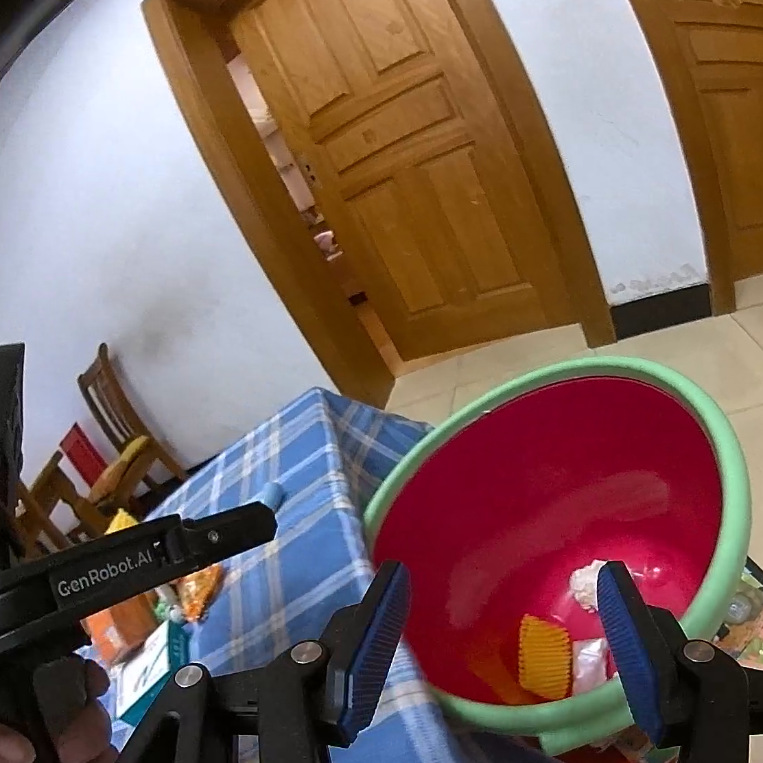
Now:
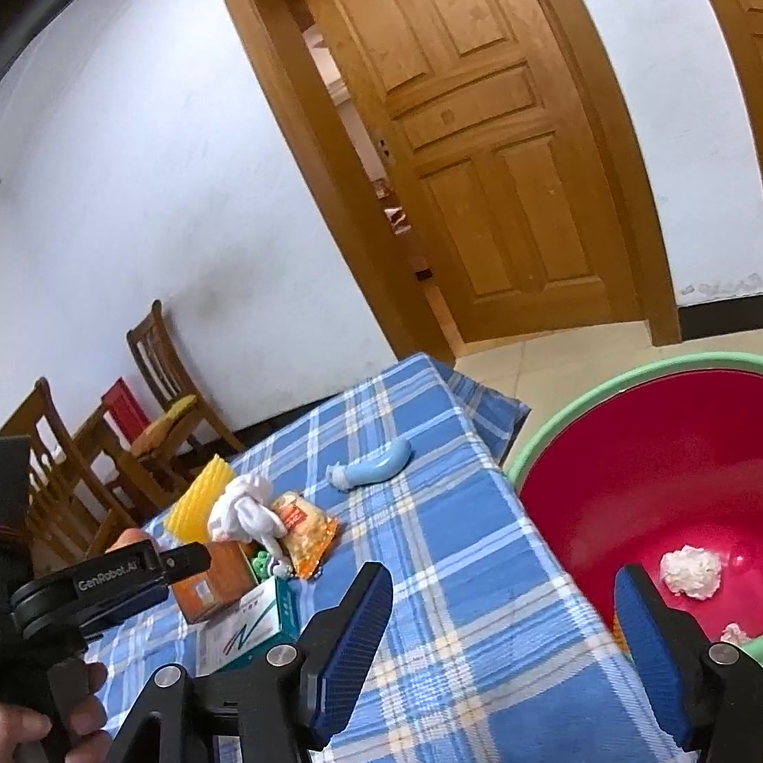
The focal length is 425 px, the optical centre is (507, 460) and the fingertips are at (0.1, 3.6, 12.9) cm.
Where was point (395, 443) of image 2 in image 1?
[268, 486]
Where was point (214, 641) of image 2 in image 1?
[128, 680]
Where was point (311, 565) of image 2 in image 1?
[198, 608]
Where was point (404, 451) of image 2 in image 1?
[275, 494]
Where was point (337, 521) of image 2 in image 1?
[220, 565]
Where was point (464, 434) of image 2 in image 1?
[328, 473]
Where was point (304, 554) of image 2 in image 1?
[193, 599]
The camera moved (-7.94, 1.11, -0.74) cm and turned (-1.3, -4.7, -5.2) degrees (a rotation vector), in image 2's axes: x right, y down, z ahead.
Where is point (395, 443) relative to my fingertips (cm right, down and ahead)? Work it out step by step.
Match in image 1: (268, 486)
Lens distortion: too large to triangulate
Estimated depth ≈ 31.5 cm
Right of the camera ≈ -8.5 cm
Down from the camera ≈ -1.3 cm
Offset = (right, down, depth) − fingertips = (-8.5, -1.3, 31.5) − (0.1, 3.6, 12.9) = (-8.6, -4.9, 18.6) cm
Between the fingers? no
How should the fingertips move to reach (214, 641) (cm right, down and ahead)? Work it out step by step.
Match in image 1: (128, 680)
Lens distortion: too large to triangulate
Estimated depth ≈ 21.6 cm
Right of the camera ≈ -19.7 cm
Down from the camera ≈ 12.2 cm
Offset = (right, down, depth) − fingertips = (-19.7, 12.2, 21.6) − (0.1, 3.6, 12.9) = (-19.8, 8.6, 8.7) cm
Between the fingers? no
